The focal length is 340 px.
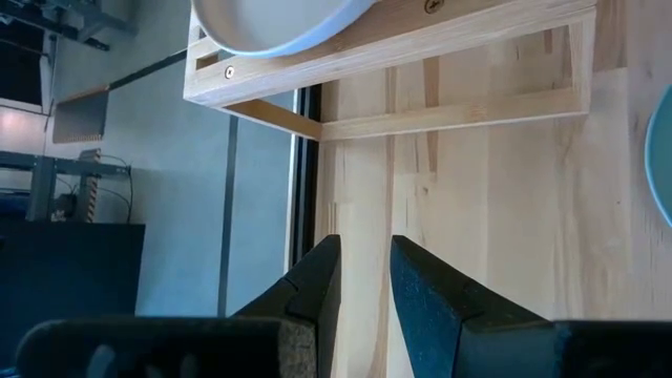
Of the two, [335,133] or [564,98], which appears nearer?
[564,98]

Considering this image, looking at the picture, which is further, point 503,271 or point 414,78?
point 414,78

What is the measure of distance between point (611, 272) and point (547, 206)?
0.058 metres

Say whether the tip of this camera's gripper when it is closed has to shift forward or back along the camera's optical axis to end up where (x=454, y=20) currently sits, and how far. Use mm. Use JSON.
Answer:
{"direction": "forward", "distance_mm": 28}

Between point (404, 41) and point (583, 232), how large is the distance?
0.194 meters

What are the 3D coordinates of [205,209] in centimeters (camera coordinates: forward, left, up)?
(200.3, 78.6, -10.3)

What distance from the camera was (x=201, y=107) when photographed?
2.121 meters

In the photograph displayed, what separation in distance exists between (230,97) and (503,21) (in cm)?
18.1

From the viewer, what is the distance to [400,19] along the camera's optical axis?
15.1cm

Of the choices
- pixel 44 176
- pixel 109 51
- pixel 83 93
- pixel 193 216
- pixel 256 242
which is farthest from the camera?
pixel 83 93

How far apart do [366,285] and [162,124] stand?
2.502 meters

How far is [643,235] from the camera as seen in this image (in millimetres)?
222

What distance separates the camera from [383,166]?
341mm

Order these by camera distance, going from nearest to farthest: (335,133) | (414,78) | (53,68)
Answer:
(414,78) → (335,133) → (53,68)

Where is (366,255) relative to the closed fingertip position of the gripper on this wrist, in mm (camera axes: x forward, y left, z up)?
(233, -19, -45)

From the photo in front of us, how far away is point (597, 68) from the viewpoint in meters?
0.244

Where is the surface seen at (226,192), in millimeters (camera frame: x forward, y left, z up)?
(1889, 623, -4)

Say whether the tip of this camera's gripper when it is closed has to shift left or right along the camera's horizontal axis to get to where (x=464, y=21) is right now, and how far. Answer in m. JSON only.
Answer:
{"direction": "right", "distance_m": 0.041}

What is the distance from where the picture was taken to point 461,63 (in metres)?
0.304

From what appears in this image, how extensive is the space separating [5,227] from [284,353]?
105.41 inches

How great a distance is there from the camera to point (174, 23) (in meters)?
2.426

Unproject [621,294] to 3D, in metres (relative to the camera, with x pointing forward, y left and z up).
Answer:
(0.225, -0.189, -0.069)

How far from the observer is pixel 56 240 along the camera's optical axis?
6.825 feet

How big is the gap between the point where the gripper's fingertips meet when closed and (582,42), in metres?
0.136

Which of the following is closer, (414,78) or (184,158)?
(414,78)

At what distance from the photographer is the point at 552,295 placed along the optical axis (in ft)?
0.813

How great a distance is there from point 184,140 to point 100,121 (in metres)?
1.500
